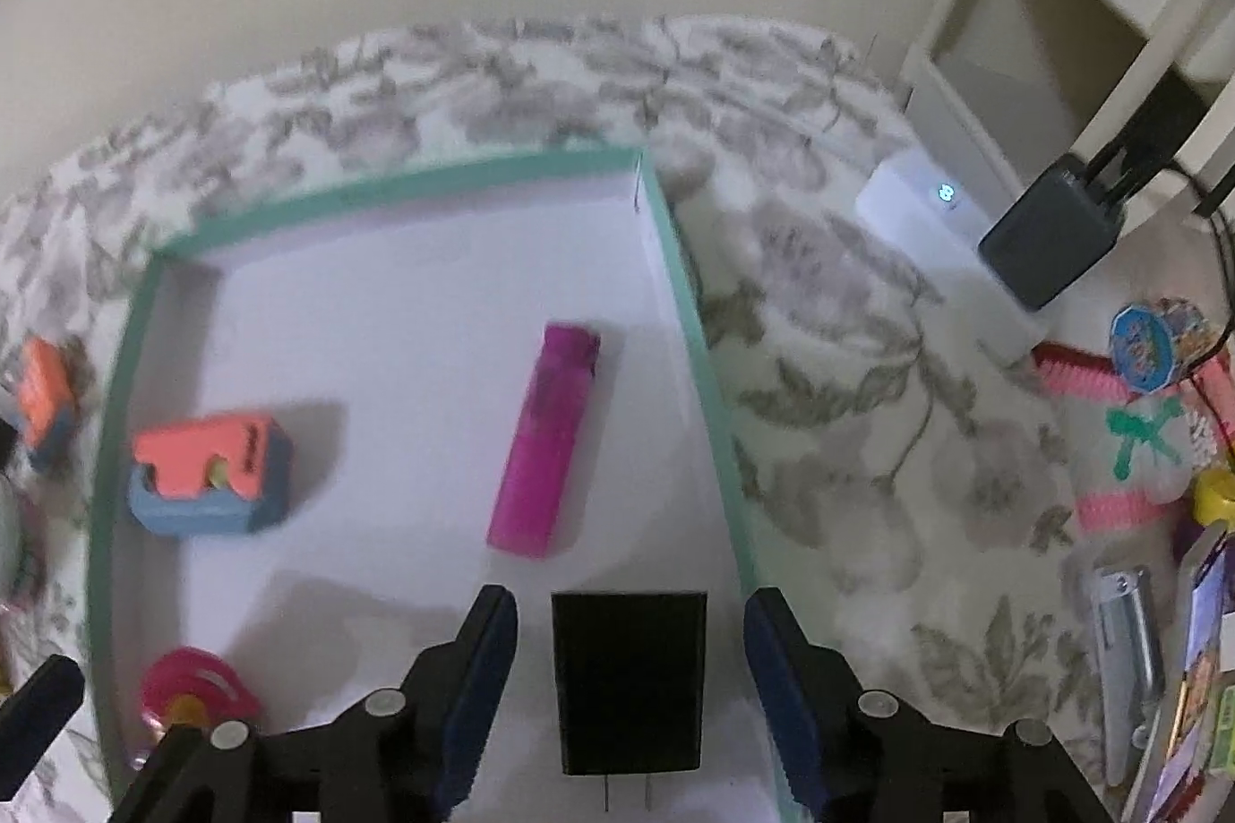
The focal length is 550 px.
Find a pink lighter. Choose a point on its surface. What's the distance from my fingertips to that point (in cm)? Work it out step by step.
Where the fingertips would meet: at (629, 605), depth ~ 12.9 cm
Pink lighter: at (549, 441), depth ~ 17.5 cm
Ahead = object depth - fingertip depth = 17.5 - 12.9 = 4.6 cm
Right of the fingertips ~ -2.5 cm
Down from the fingertips ~ -4.0 cm
Straight-line distance = sqrt(ahead**2 + right**2 + down**2) = sqrt(4.6**2 + (-2.5)**2 + (-4.0)**2) = 6.6 cm
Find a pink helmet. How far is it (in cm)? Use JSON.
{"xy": [195, 683], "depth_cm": 11.7}
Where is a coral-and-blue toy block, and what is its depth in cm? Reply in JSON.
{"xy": [209, 482], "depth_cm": 15.0}
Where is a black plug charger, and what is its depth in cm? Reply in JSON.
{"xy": [630, 683], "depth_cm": 13.5}
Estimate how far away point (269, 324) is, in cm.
19.2
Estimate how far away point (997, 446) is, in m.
0.205
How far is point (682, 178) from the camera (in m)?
0.237
